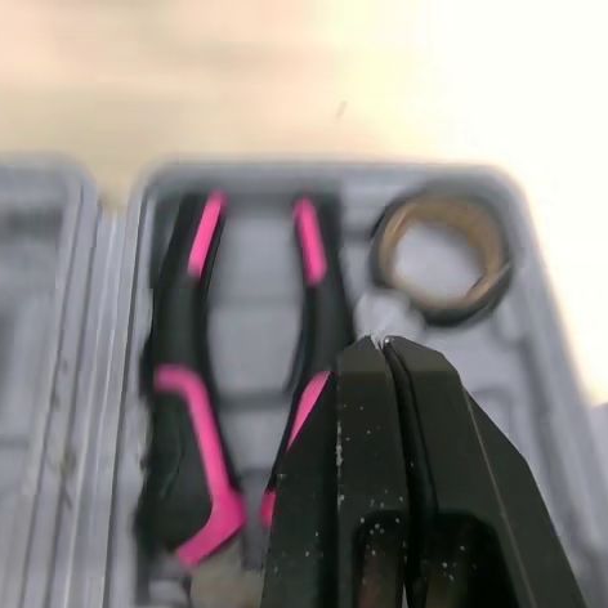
Width of the tape roll please.
Around 4.3 centimetres
How far into the scene is the tape roll, counting from the camera?
Around 15.7 centimetres
